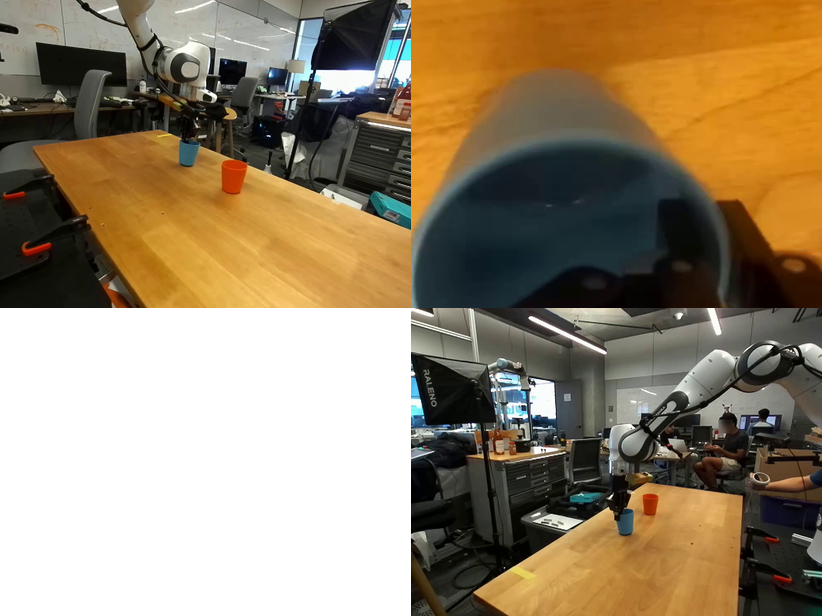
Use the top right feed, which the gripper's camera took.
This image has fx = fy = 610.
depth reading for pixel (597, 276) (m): 0.12
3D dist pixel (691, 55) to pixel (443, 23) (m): 0.09
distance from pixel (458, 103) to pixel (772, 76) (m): 0.12
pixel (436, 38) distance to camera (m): 0.21
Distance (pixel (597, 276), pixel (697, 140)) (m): 0.12
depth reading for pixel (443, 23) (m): 0.21
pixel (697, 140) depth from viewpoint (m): 0.23
